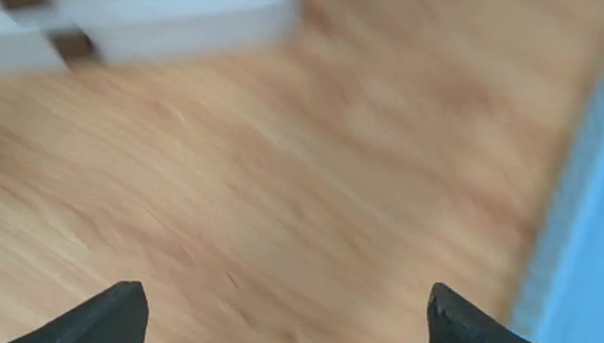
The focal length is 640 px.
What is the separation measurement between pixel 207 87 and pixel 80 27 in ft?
0.298

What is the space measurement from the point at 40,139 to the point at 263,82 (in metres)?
0.151

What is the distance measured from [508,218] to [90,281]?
0.273 metres

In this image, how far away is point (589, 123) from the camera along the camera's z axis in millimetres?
414

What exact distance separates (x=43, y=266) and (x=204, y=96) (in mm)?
152

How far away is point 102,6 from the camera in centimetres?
34.0

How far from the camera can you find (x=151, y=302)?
1.326 feet

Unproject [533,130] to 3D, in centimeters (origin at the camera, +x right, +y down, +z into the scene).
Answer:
(15.2, -2.6, 41.8)

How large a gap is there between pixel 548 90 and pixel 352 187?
145mm

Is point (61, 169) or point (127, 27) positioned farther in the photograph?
point (61, 169)

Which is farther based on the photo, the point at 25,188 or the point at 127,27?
the point at 25,188

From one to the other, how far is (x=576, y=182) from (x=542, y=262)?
5.5cm

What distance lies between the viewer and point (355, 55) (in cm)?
42.7

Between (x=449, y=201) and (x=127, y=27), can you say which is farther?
(x=449, y=201)

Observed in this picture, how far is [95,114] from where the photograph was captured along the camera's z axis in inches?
16.63

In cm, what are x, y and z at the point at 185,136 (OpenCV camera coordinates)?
(-7.6, -2.2, 42.0)

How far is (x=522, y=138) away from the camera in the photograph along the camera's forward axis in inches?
16.44

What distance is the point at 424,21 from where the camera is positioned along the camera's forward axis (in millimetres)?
430

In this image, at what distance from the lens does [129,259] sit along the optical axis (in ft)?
1.340

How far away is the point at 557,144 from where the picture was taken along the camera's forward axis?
1.367ft

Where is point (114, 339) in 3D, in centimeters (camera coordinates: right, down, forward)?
(-3.7, 3.3, 12.5)
